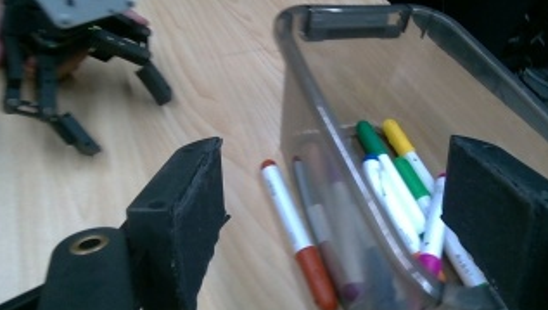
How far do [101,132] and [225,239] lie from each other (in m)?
0.15

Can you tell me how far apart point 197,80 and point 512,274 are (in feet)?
1.23

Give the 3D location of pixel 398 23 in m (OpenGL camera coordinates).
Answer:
(0.109, 0.115, -0.317)

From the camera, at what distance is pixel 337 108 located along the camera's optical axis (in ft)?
1.21

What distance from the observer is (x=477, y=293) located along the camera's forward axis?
15.7 centimetres

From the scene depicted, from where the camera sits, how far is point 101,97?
374 millimetres

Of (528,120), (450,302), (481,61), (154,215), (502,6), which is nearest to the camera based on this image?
(154,215)

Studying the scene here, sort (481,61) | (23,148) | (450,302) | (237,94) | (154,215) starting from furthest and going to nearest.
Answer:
(237,94), (23,148), (481,61), (450,302), (154,215)

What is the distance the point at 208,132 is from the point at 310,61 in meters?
0.12

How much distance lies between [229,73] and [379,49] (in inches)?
6.75

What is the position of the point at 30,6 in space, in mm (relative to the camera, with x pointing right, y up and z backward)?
(-175, 108, -277)

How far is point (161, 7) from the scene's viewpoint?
19.30 inches

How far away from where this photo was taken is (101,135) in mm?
345

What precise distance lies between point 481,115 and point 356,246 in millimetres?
163

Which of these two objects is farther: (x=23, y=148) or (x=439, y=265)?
(x=23, y=148)

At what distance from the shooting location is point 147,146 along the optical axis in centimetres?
34.4

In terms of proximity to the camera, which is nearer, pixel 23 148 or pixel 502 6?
pixel 23 148

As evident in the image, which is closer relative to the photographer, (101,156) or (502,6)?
(101,156)

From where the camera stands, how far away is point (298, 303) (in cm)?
27.1

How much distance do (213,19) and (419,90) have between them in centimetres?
28.1

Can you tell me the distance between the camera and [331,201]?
26.2 cm

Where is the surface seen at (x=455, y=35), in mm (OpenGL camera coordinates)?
(152, 100, -299)

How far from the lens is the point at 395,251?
167 millimetres
